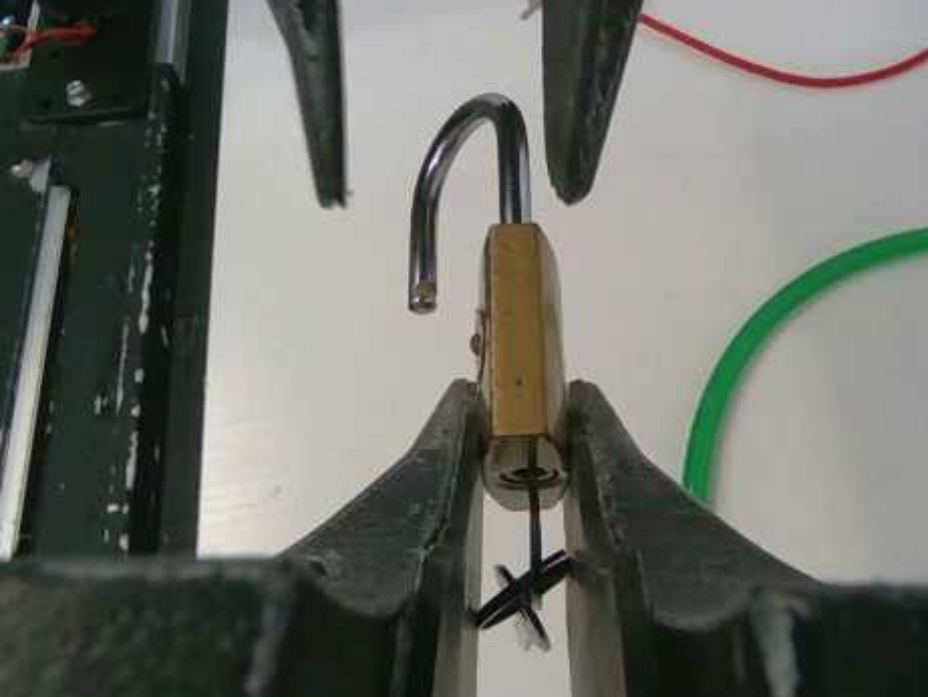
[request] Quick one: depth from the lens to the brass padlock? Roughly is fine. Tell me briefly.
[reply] It's 5 inches away.
